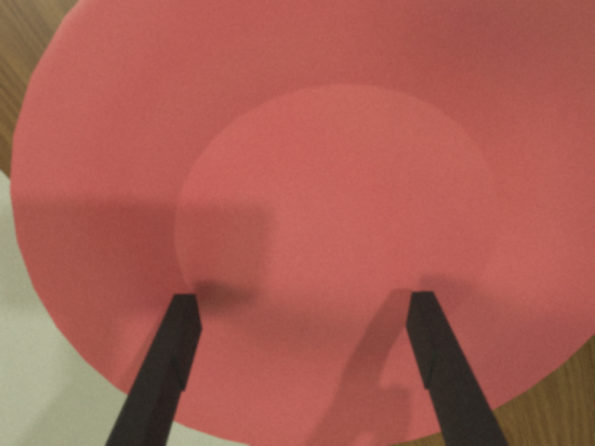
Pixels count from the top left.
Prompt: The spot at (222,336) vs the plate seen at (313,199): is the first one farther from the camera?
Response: yep

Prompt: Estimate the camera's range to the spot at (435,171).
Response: Approximately 10.9cm.

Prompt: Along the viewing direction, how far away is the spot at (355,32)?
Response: Its depth is about 8.6cm.

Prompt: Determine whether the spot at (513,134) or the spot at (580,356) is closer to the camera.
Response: Pretty sure it's the spot at (513,134).

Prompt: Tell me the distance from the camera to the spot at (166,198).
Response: It's 10.9cm away.

